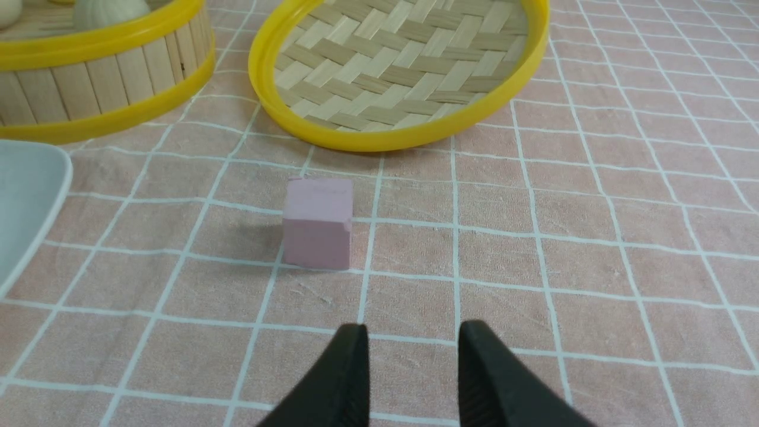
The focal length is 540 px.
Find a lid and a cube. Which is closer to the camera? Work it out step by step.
Lid: pixel (403, 66), depth: about 41.2 cm
Cube: pixel (317, 222), depth: about 26.3 cm
Depths: 26.3 < 41.2
Closer: cube
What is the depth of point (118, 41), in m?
0.33
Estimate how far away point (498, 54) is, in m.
0.38
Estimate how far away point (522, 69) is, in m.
0.34
